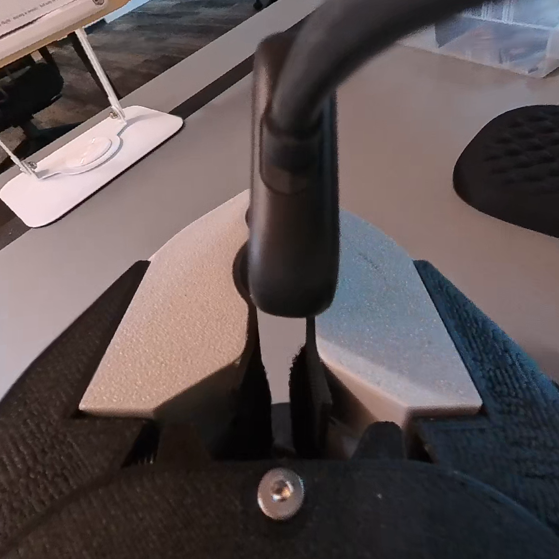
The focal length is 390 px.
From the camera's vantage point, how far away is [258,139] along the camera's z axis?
0.214ft

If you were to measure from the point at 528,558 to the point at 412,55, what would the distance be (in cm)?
52.0

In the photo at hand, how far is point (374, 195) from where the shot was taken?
0.32 meters

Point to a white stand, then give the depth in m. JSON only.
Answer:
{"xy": [92, 162], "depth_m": 0.481}

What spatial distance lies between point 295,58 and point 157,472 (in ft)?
0.19

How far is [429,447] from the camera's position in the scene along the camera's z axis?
62 millimetres

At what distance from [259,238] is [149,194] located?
15.02 inches

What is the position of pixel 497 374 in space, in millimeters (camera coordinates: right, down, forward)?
(38, 16, 71)

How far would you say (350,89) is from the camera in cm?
43.6

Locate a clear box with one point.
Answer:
(525,31)

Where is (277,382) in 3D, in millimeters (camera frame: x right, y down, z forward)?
(-1, 60, 248)

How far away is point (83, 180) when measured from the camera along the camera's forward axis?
1.527ft

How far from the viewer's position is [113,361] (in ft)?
0.24

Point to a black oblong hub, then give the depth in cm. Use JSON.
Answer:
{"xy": [293, 187], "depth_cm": 6.5}

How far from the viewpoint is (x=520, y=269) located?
0.25 meters

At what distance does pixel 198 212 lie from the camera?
1.223 feet
